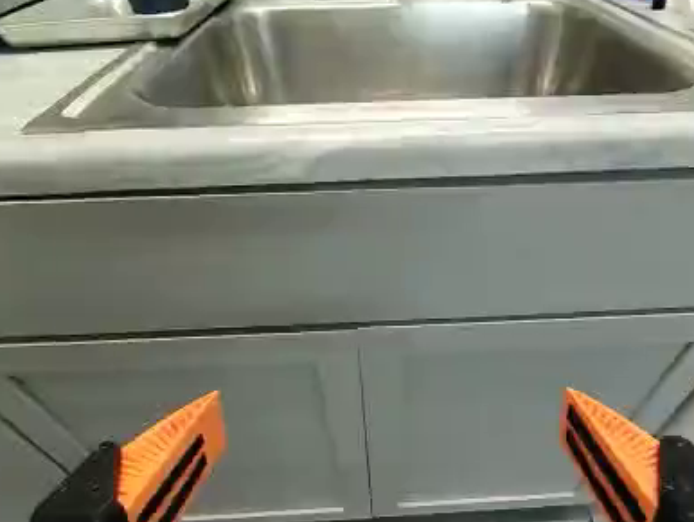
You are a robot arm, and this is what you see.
Prompt: Tell me which of the grey cabinets at (x=274, y=425) and the sink at (x=428, y=51) sits nearer to the lens.
Response: The grey cabinets

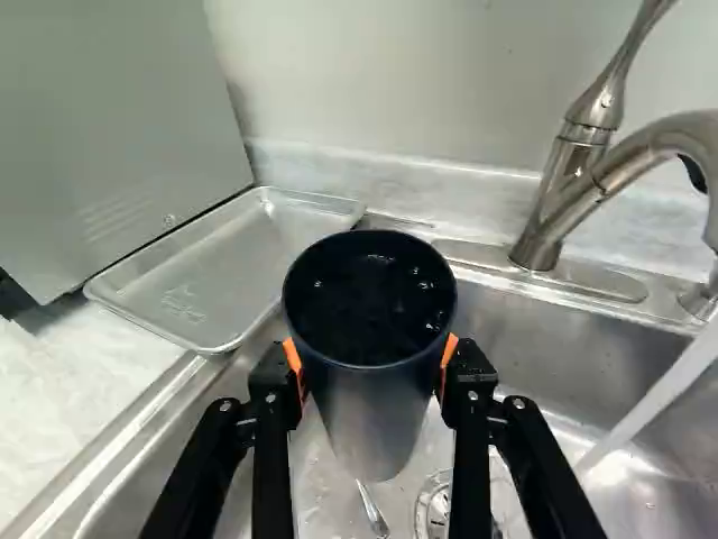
Prompt: Tell me which of the shallow metal tray at (x=241, y=264) and the faucet at (x=628, y=163) sits nearer to the lens.
Response: The faucet

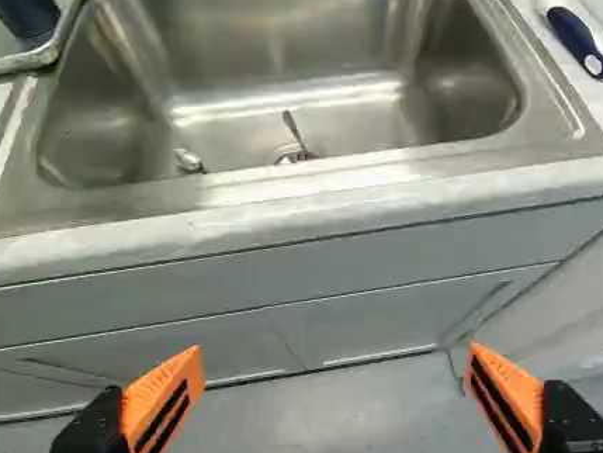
Prompt: Tell me which of the brush at (x=579, y=40) and the sink at (x=277, y=54) sits nearer to the lens.
Response: The brush

